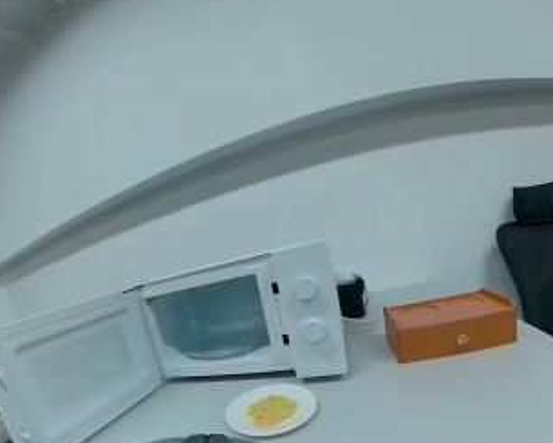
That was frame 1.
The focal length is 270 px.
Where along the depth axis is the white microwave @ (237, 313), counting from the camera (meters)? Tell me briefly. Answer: Around 0.80 m.
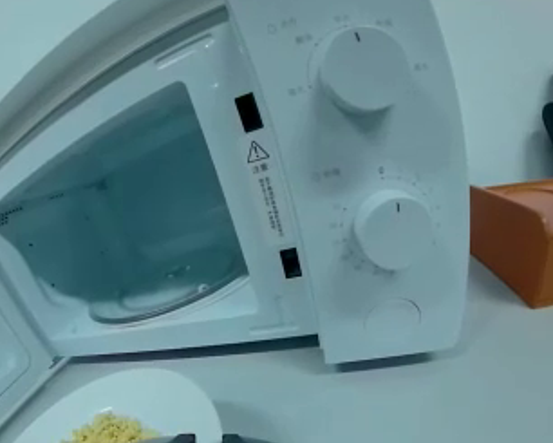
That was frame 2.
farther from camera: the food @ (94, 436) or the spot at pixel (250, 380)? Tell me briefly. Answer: That would be the spot at pixel (250, 380).
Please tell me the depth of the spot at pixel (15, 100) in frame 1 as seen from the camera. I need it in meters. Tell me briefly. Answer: Looks like 1.49 m.
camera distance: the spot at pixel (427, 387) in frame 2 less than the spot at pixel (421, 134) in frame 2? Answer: nope
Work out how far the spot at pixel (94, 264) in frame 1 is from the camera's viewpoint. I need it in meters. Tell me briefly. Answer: Looks like 1.44 m.
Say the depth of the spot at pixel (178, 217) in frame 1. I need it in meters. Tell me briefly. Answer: I'd say 1.35 m.
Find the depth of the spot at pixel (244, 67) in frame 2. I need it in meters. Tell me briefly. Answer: Roughly 0.17 m from the viewpoint.
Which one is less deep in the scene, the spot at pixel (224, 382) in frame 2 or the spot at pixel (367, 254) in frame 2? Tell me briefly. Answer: Going with the spot at pixel (367, 254) in frame 2.
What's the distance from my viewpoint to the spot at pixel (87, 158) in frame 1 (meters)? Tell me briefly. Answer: Somewhere near 1.31 m.
